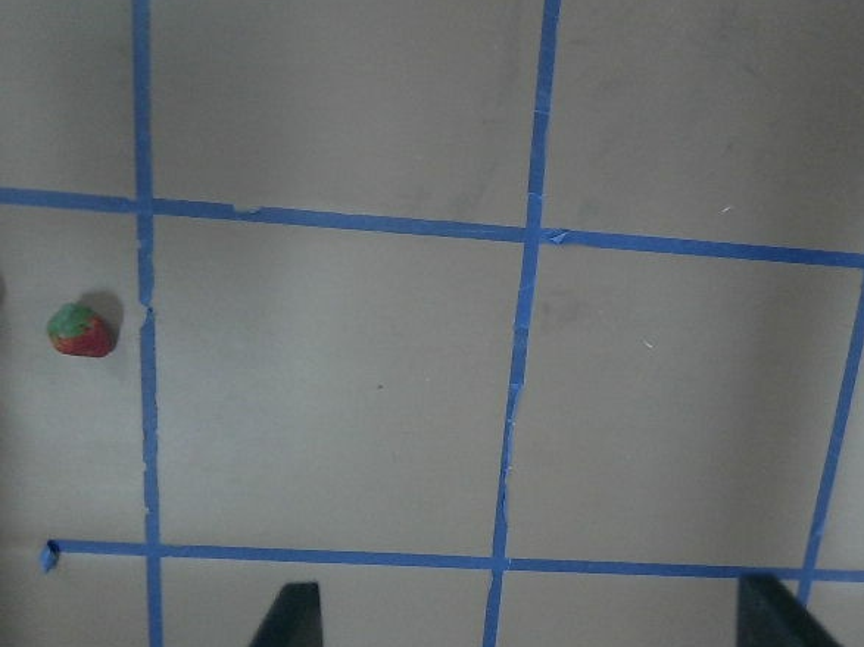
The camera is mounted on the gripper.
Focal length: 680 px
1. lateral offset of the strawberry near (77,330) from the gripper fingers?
25.1 cm left.
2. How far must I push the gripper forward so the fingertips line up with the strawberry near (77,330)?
~25.0 cm.
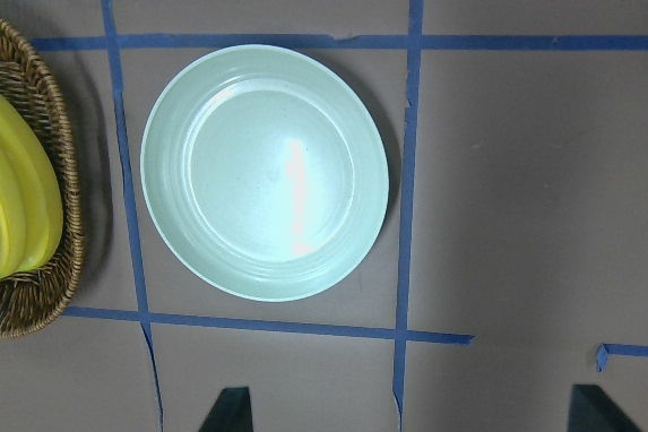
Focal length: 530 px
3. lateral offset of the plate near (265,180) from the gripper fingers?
10.2 cm left.
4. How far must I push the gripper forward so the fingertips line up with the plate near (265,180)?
~28.0 cm.
